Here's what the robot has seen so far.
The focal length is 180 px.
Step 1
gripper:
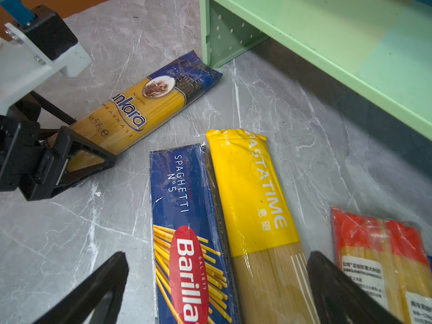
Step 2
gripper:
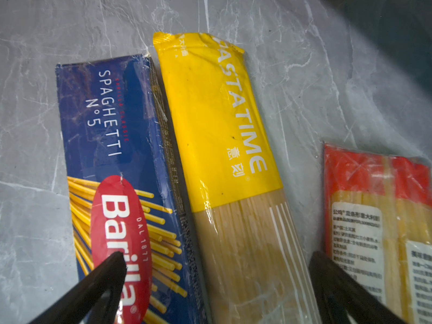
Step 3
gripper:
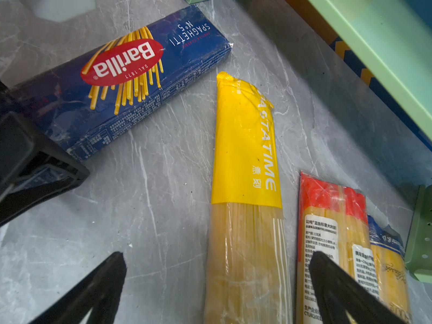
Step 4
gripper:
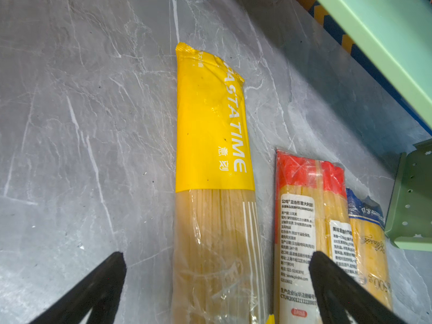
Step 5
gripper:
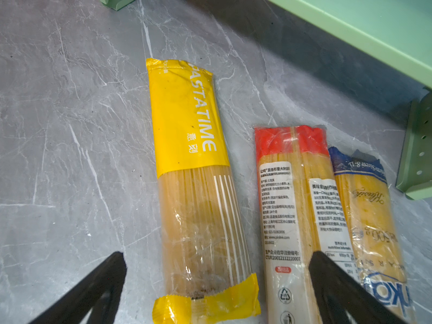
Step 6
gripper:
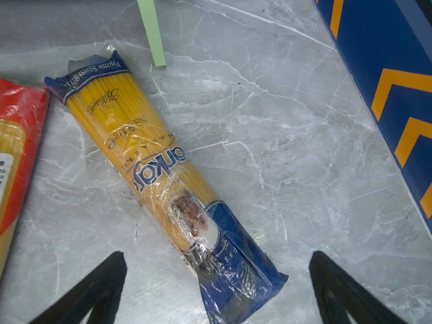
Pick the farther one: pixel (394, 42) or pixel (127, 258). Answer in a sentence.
I'd go with pixel (394, 42).
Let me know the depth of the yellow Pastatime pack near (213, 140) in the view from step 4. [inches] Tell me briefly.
Approximately 6.8 inches.
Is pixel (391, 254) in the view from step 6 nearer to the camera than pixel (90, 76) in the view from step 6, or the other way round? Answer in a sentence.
Pixel (90, 76) in the view from step 6 sits closer.
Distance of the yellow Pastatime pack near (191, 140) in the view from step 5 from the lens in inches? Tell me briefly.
About 7.6 inches.
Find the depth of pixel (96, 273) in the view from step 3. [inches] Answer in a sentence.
That's 3.1 inches.
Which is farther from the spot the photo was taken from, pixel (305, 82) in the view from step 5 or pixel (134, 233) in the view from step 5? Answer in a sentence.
Pixel (305, 82) in the view from step 5 is the more distant one.
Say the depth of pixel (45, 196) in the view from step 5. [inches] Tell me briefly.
7.5 inches from the camera.
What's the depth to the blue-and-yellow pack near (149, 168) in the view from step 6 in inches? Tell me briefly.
Depth: 6.7 inches.
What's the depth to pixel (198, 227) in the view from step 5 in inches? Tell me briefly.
Approximately 6.4 inches.
